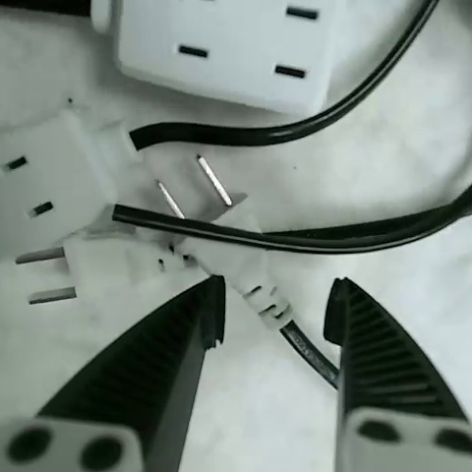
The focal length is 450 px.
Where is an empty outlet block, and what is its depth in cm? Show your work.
Pixel: (226, 39)
Opposite edges: (116, 58), (331, 58)
Size in the image = 331 − 116 = 215 px
Real size ≈ 4.9 cm
Distance from the camera = focal length × real size ÷ size in the image = 450 × 4.9 ÷ 215 = 10.3 cm
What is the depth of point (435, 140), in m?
0.125
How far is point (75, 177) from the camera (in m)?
0.110
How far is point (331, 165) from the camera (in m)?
0.128
